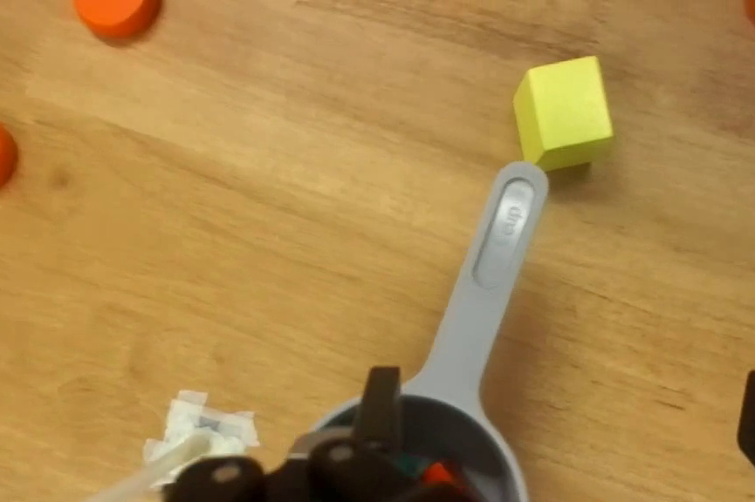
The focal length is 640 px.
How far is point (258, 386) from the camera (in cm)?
27.8
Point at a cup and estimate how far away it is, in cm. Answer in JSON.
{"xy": [449, 432], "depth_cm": 23.4}
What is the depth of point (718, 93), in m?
0.275
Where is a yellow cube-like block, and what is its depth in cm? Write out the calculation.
Pixel: (566, 133)
Opposite edges: (552, 63), (572, 165)
Apparent size = √((572 - 552)² + (165 - 63)²) = 104 px
Actual size ≈ 4.0 cm
Distance = focal length × actual size / apparent size = 640 × 4.0 / 104 = 24.6 cm
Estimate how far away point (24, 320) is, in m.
0.289
